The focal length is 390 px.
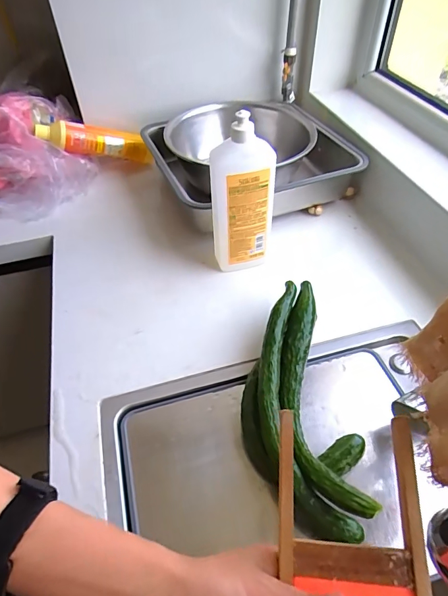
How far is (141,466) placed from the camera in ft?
1.49

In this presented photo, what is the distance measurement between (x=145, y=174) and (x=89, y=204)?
139 millimetres

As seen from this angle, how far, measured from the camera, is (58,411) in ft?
1.60

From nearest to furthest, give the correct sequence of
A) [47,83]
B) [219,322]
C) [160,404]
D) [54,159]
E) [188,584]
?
[188,584] → [160,404] → [219,322] → [54,159] → [47,83]

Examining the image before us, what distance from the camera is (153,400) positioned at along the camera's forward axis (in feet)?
1.66

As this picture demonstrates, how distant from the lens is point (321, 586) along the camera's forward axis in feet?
0.85

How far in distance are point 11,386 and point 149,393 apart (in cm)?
72.2

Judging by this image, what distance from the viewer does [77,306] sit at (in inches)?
24.34

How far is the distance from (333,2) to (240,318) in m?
0.70

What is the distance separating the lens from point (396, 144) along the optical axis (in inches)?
40.09

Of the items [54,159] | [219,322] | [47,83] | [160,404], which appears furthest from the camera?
[47,83]

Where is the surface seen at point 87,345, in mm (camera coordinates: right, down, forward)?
(-198, 68, 564)

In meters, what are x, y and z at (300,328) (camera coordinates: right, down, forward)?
(0.097, 0.039, 0.494)

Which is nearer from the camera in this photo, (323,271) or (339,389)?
(339,389)

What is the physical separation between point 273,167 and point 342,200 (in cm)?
27.3

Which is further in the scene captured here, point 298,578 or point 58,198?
point 58,198

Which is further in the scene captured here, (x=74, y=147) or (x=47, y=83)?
(x=47, y=83)

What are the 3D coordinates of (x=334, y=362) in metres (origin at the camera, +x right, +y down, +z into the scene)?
(0.152, 0.089, 0.537)

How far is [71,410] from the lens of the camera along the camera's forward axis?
0.49 meters

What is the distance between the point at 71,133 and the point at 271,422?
2.269 ft

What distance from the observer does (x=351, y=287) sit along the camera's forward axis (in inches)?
30.66

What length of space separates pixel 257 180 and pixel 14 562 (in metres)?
0.47

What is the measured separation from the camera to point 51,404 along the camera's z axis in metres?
0.50
